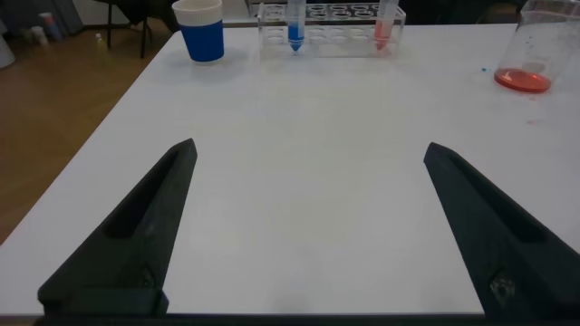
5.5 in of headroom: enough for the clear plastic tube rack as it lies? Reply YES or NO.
YES

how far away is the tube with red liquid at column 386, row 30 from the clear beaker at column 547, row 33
Approximately 8.2 in

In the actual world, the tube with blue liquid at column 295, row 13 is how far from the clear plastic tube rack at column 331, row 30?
Approximately 3.2 in

